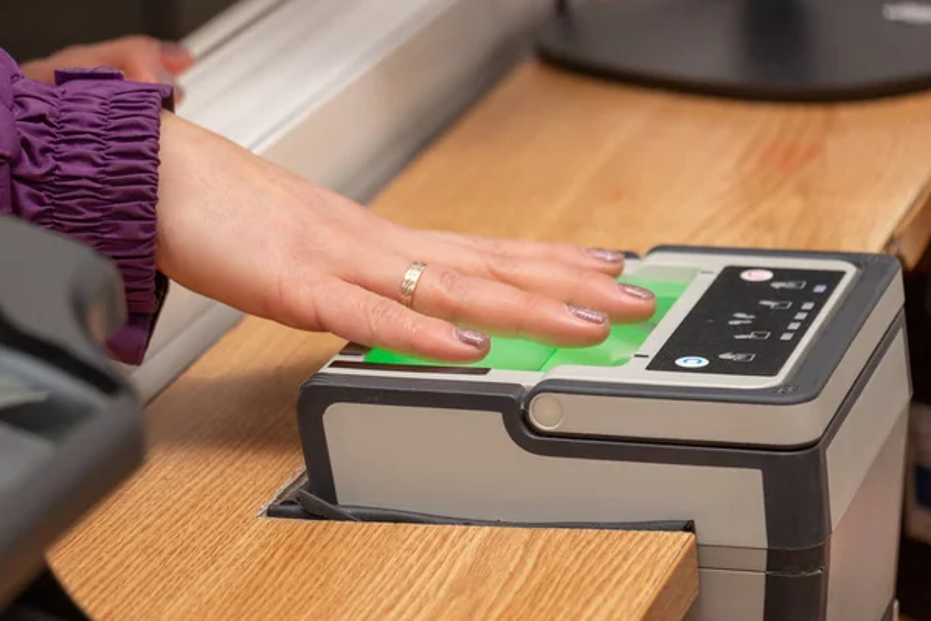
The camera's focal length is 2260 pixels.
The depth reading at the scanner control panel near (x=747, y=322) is 78.1 cm.
